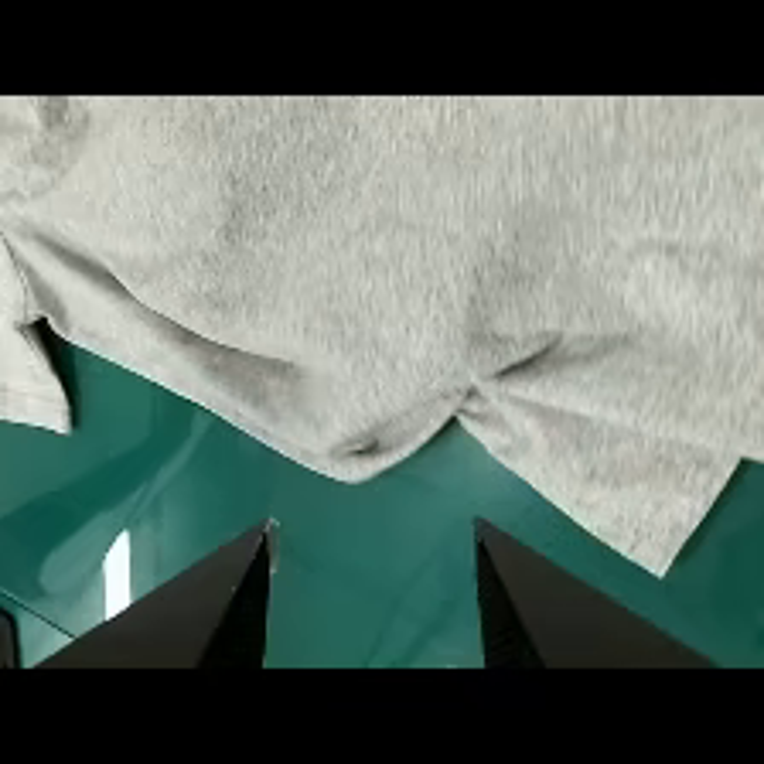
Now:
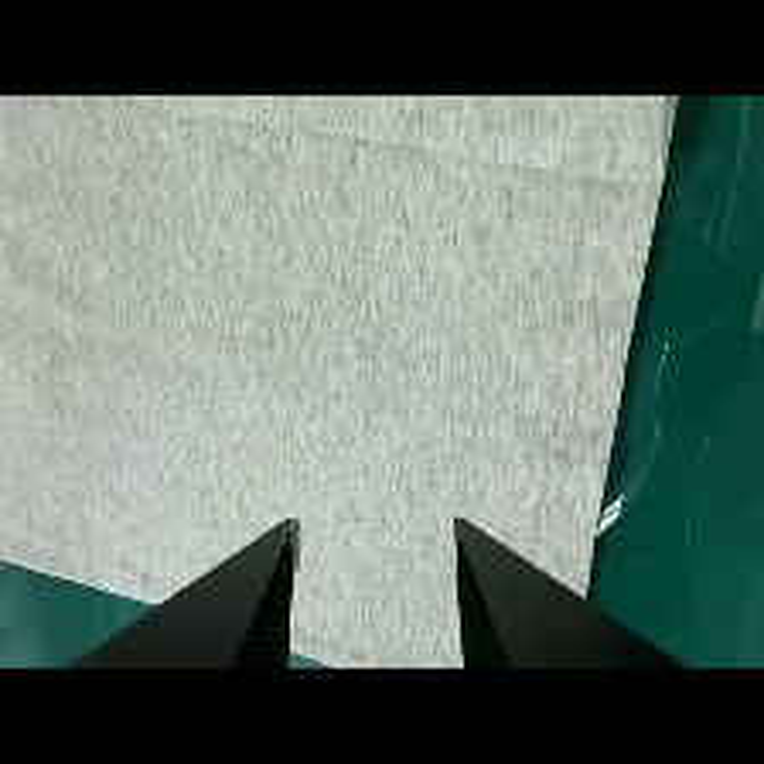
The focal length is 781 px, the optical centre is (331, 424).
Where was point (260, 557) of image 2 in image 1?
on the gripper
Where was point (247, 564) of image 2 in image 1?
on the gripper
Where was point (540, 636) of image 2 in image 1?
on the gripper
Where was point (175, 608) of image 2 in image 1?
on the gripper
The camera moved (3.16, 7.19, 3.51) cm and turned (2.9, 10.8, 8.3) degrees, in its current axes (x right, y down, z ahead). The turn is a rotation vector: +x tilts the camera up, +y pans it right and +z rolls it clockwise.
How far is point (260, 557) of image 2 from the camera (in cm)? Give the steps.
In image 1: it moves with the camera, so can't triangulate
Depth ~ 14.4 cm
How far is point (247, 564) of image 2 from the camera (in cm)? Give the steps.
In image 1: it moves with the camera, so can't triangulate
Depth ~ 14.1 cm
